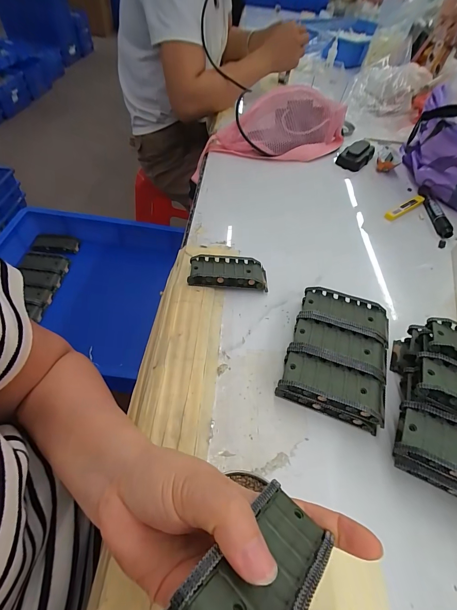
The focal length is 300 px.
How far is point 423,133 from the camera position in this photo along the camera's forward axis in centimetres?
55.6

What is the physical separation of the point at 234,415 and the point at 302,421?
0.208ft

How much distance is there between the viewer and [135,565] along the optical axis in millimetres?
161

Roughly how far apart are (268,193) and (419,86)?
51.9 cm

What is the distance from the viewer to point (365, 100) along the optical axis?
77.4 centimetres

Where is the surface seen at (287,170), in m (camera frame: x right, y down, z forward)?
(0.122, -0.279, 0.615)

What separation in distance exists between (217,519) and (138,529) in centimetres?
6.3

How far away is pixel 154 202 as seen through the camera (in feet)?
4.655

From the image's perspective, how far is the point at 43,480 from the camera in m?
0.279

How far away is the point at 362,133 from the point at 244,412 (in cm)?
77.4

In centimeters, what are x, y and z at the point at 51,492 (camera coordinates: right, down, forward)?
(-16.8, 17.8, 28.4)

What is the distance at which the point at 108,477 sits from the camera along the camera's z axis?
0.188m

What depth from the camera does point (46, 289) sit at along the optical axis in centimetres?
61.8

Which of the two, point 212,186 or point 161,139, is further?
point 161,139

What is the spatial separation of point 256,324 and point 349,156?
1.508 ft

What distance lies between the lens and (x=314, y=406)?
0.910 feet

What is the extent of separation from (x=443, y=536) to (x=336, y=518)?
0.436 feet

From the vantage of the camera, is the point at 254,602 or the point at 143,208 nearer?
the point at 254,602

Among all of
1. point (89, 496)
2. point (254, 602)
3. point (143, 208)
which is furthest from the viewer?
point (143, 208)

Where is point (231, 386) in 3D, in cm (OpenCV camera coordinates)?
(0.3, 8.1, 29.4)

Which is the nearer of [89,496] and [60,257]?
[89,496]

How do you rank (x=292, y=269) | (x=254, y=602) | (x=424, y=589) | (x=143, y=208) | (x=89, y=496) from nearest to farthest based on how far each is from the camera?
(x=254, y=602) → (x=89, y=496) → (x=424, y=589) → (x=292, y=269) → (x=143, y=208)

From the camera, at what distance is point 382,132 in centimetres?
74.8
